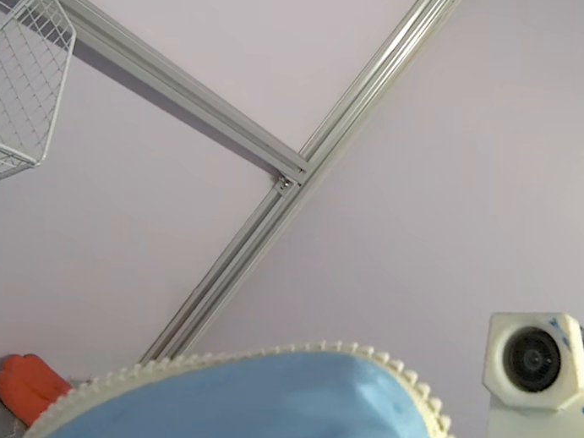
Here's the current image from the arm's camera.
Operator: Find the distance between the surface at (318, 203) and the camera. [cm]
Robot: 86.1 centimetres
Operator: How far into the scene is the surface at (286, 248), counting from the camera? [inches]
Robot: 34.2 inches
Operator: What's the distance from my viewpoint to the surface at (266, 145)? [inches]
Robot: 30.8 inches
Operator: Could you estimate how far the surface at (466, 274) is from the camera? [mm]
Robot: 726 millimetres
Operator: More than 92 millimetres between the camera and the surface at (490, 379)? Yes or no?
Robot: yes
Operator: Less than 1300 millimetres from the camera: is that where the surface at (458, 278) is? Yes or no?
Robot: yes
